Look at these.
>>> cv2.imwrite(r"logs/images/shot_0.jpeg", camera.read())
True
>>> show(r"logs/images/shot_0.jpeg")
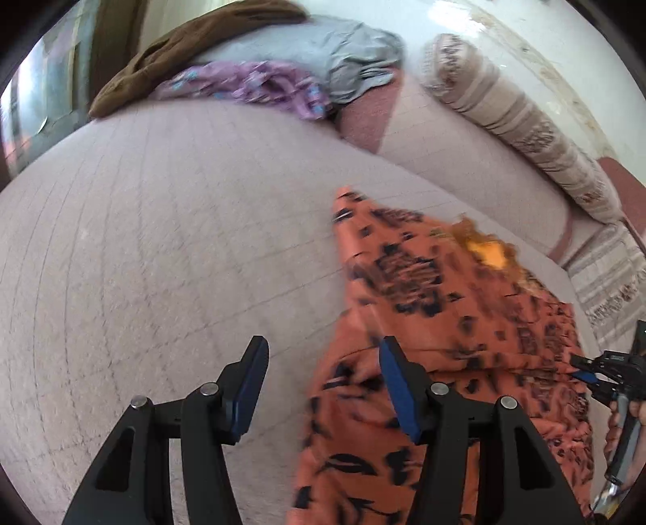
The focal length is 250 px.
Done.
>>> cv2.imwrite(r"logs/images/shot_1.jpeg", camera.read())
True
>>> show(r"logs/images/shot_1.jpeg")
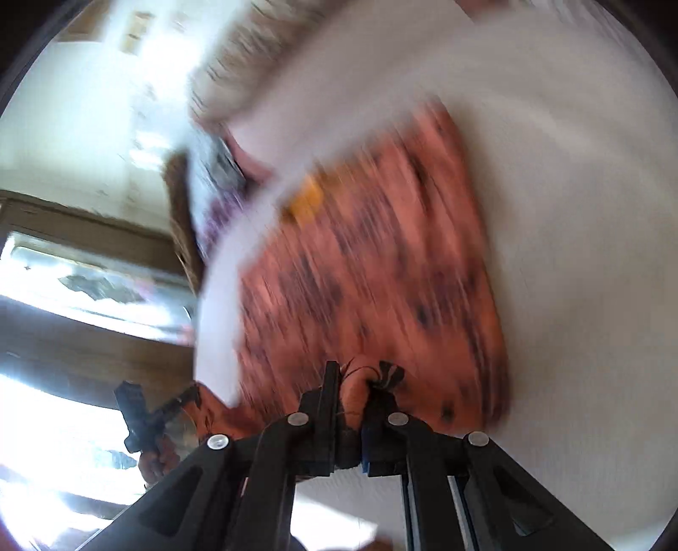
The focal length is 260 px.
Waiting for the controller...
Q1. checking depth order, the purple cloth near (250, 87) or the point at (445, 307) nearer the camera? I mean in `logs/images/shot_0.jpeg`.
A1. The point at (445, 307).

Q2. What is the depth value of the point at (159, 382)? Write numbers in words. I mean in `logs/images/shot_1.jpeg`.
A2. Ninety-eight centimetres.

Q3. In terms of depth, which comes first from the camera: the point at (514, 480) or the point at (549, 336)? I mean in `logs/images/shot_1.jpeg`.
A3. The point at (514, 480).

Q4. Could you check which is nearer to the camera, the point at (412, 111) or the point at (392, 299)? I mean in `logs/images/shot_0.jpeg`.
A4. The point at (392, 299).

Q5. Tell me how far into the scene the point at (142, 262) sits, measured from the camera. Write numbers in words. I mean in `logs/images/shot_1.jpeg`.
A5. One hundred ten centimetres.

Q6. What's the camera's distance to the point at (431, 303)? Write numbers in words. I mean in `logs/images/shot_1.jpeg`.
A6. Twenty-one centimetres.

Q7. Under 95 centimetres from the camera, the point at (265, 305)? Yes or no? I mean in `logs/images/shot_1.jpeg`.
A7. Yes.

